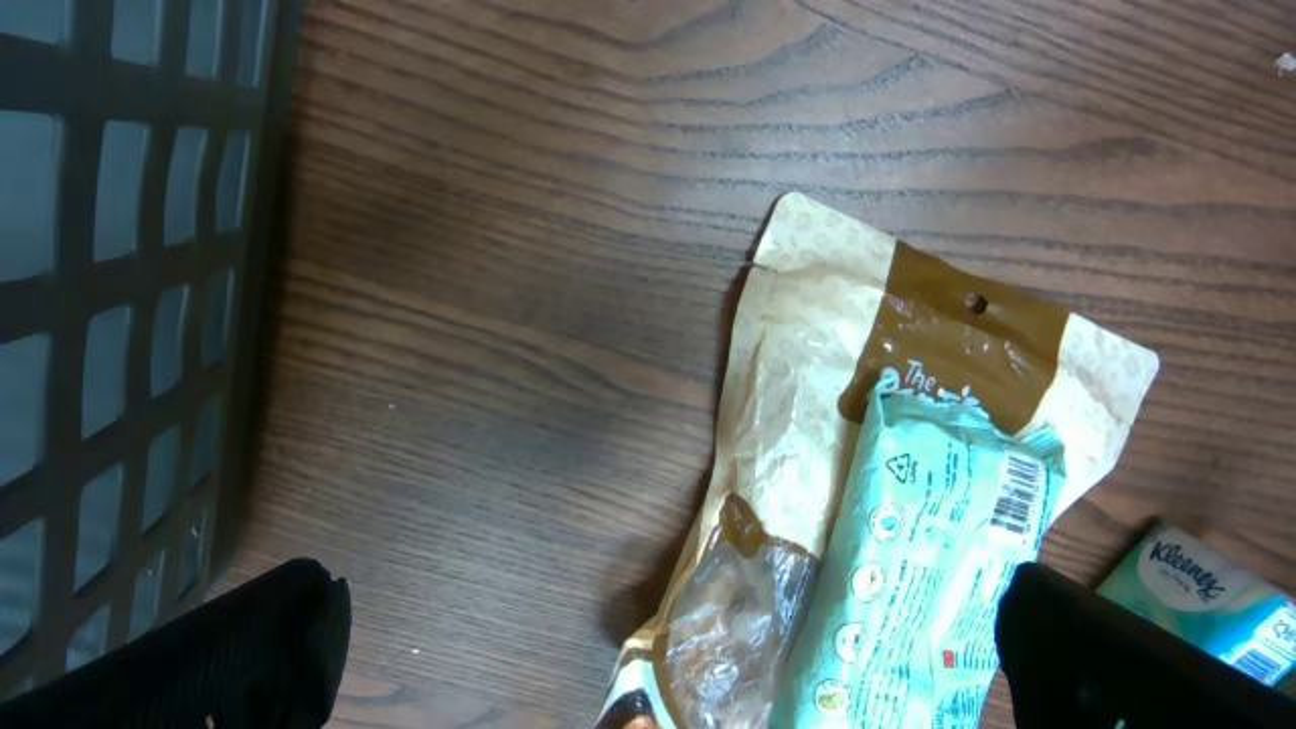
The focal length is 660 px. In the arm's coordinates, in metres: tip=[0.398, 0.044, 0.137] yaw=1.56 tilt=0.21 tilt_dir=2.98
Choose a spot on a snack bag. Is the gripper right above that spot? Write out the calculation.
Snack bag: at (865, 316)
Going straight down, the gripper lands at: (636, 360)
Gap right in the image ≈ 0.074 m
Gap up in the image ≈ 0.020 m
Image right, in the arm's axes = (cos(yaw), sin(yaw)) = (cos(1.56), sin(1.56)) = (0.011, 1.000)
Image up, in the arm's axes = (-sin(yaw), cos(yaw)) = (-1.000, 0.011)
Move = gap right × image right + gap up × image up = 0.074 × (0.011, 1.000) + 0.020 × (-1.000, 0.011) = (-0.019, 0.074) m
Target = tip + move = (0.398, 0.044) + (-0.019, 0.074) = (0.379, 0.118) m
Distance to move = √((-0.019)² + 0.074²) = 0.076 m
Lined up (within 0.02 m)? 0.076 ≥ 0.02, so no
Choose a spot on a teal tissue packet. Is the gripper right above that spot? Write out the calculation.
Teal tissue packet: at (952, 487)
Going straight down, the gripper lands at: (636, 360)
Gap right in the image ≈ 0.098 m
Gap up in the image ≈ -0.030 m
Image right, in the arm's axes = (cos(yaw), sin(yaw)) = (cos(1.56), sin(1.56)) = (0.011, 1.000)
Image up, in the arm's axes = (-sin(yaw), cos(yaw)) = (-1.000, 0.011)
Move = gap right × image right + gap up × image up = 0.098 × (0.011, 1.000) + (-0.030) × (-1.000, 0.011) = (0.031, 0.098) m
Target = tip + move = (0.398, 0.044) + (0.031, 0.098) = (0.429, 0.142) m
Distance to move = √(0.031² + 0.098²) = 0.103 m
Lined up (within 0.02 m)? 0.103 ≥ 0.02, so no
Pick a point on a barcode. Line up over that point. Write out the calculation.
Barcode: at (1023, 474)
Going straight down, the gripper lands at: (636, 360)
Gap right in the image ≈ 0.126 m
Gap up in the image ≈ -0.030 m
Image right, in the arm's axes = (cos(yaw), sin(yaw)) = (cos(1.56), sin(1.56)) = (0.011, 1.000)
Image up, in the arm's axes = (-sin(yaw), cos(yaw)) = (-1.000, 0.011)
Move = gap right × image right + gap up × image up = 0.126 × (0.011, 1.000) + (-0.030) × (-1.000, 0.011) = (0.031, 0.126) m
Target = tip + move = (0.398, 0.044) + (0.031, 0.126) = (0.429, 0.170) m
Distance to move = √(0.031² + 0.126²) = 0.130 m
Lined up before moving (within 0.02 m)? 0.130 ≥ 0.02, so no
